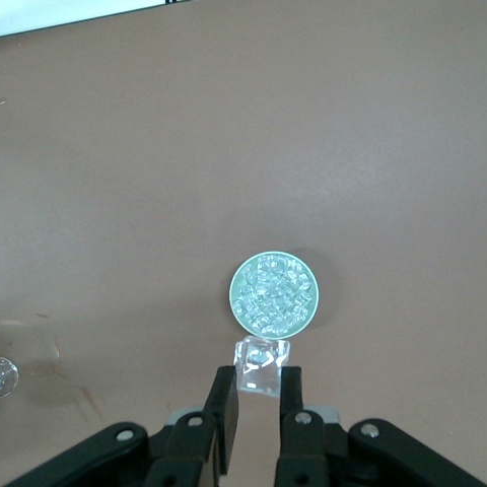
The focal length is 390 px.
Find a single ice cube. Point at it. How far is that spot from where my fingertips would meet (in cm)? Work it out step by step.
Where the fingertips would meet: at (258, 388), depth ≈ 16.4 cm
Single ice cube: at (260, 363), depth ≈ 17.1 cm
Forward = object depth − fingertip depth = 17.1 − 16.4 = 0.7 cm
Right of the fingertips ≈ 0.0 cm
Down from the fingertips ≈ -0.8 cm
Straight-line distance = √(forward² + right² + down²) = √(0.7² + 0.0² + (-0.8)²) = 1.1 cm
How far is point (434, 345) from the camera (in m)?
0.644
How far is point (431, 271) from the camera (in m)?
0.637
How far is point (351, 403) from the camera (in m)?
0.652
